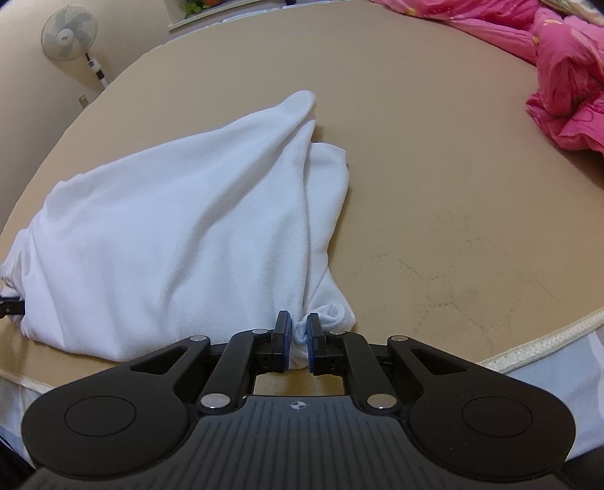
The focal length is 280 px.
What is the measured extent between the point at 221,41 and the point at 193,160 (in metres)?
0.81

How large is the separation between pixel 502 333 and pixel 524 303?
3.5 cm

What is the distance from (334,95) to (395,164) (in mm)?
178

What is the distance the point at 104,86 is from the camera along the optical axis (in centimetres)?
140.4

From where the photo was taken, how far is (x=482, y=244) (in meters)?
0.21

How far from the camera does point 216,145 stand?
24.1cm

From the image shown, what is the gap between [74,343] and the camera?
19.0 cm

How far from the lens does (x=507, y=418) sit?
44 mm

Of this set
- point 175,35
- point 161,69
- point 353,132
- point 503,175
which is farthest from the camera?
point 175,35

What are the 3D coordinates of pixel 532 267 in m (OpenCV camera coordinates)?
(0.204, 0.009, 0.188)

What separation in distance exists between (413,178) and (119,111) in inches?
28.61

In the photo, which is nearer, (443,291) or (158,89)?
(443,291)

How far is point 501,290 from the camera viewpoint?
0.19 metres

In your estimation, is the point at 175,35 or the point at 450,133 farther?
the point at 175,35

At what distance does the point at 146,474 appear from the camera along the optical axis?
33mm

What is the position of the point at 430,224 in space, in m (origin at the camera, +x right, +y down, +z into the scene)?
(0.113, -0.028, 0.228)

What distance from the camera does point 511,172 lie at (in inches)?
9.66

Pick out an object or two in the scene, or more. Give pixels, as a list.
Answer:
- standing fan (70, 32)
